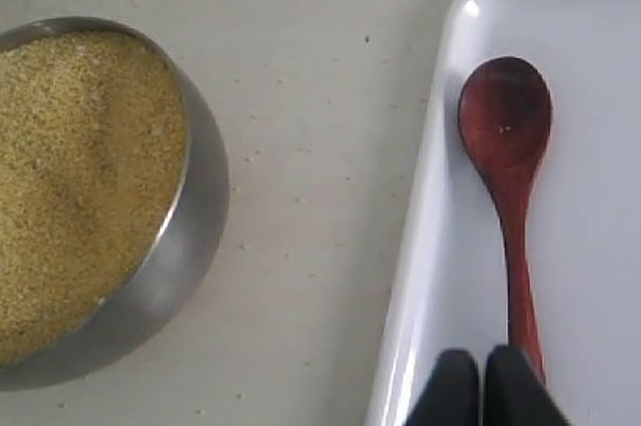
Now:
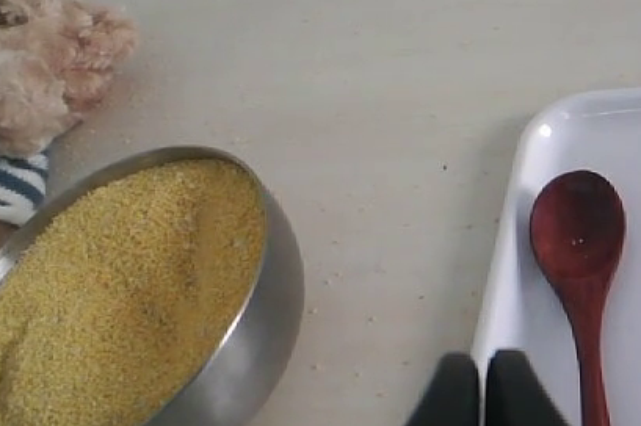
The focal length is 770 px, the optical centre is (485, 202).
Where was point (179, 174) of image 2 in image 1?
[80, 48]
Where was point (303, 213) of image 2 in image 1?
[216, 83]
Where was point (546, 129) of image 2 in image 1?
[473, 6]
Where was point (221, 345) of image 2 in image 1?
[154, 244]
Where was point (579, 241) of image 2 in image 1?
[506, 129]
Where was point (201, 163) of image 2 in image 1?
[103, 36]
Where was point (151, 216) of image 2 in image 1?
[53, 94]
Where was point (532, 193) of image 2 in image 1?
[459, 77]
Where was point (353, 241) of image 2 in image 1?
[273, 117]
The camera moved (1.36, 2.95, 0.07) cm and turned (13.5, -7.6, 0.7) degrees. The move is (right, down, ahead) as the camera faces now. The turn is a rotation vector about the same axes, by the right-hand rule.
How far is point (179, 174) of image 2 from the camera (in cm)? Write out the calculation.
Match in image 1: (80, 48)
Lens distortion: small
With the camera's turn undone = (80, 48) rotated by (-13.5, 7.6, -0.7) degrees = (208, 239)
Shift in y = 239 - 174 = 65 px
Pixels from centre = 239 - 202 = 37 px
Depth = (focal length * move down - pixels from centre * move ahead) / shift = (770 * 2.95 - 37 * 0.07) / 65 = (2271.5 - 2.59) / 65 = 2268.91 / 65 = 34.9 cm
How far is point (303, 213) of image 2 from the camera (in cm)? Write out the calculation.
Match in image 1: (216, 83)
Lens distortion: small
With the camera's turn undone = (216, 83) rotated by (-13.5, 7.6, -0.7) degrees = (328, 269)
Shift in y = 269 - 213 = 56 px
Pixels from centre = 269 - 202 = 67 px
Depth = (focal length * move down - pixels from centre * move ahead) / shift = (770 * 2.95 - 67 * 0.07) / 56 = (2271.5 - 4.69) / 56 = 2266.81 / 56 = 40.5 cm
